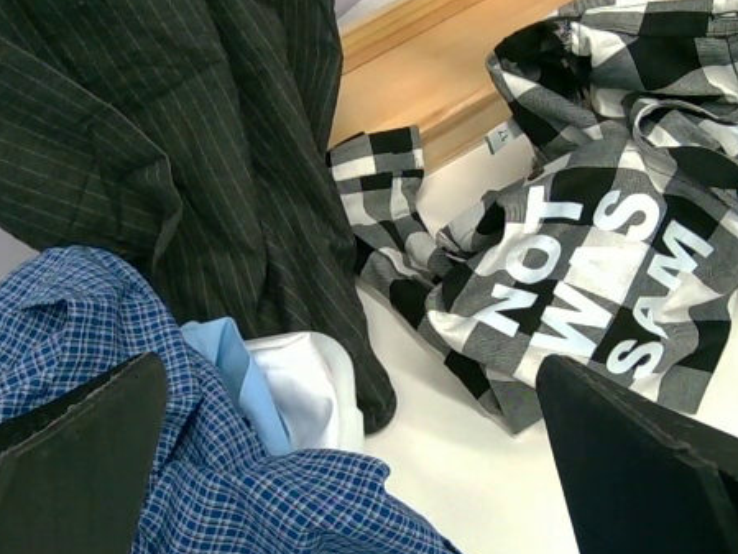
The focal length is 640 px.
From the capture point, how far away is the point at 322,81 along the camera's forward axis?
0.576 m

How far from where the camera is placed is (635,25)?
40.4 centimetres

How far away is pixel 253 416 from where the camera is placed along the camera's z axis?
34.3cm

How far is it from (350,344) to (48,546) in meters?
0.385

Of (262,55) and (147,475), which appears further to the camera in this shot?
(262,55)

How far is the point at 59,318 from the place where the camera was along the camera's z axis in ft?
1.072

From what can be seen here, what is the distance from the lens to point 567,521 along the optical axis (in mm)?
391

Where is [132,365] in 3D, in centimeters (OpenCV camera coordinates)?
(-4.9, 1.8, 13.1)

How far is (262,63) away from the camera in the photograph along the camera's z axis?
1.652 feet

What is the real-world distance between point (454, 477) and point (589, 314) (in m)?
0.143

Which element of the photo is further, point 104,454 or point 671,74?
point 671,74

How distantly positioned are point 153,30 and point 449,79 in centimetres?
36.4

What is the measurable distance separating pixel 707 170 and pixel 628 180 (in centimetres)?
4.2

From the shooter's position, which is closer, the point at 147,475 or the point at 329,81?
the point at 147,475

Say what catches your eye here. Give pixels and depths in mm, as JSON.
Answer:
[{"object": "light blue shirt", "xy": [224, 360], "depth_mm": 375}]

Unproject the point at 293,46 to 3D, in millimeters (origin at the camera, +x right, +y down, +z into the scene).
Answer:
(-68, -206, 578)

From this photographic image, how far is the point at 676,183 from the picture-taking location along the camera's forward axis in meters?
0.369

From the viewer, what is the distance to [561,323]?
0.382 m
